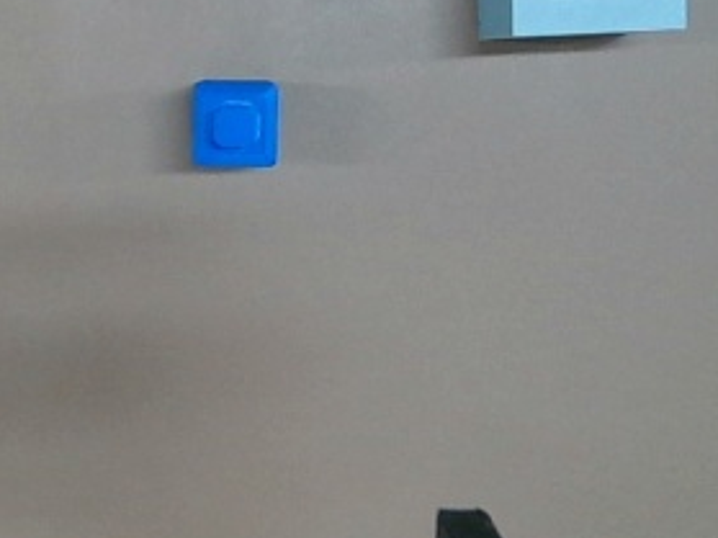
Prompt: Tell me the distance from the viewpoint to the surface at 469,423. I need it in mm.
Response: About 647mm from the camera.

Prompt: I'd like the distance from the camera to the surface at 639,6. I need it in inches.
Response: I'd say 21in.

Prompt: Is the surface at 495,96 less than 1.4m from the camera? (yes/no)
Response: yes

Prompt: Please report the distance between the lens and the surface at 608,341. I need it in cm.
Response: About 65cm.

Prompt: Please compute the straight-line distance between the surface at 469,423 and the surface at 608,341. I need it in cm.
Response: Somewhere around 10cm.

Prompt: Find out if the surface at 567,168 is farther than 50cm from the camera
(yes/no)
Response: yes

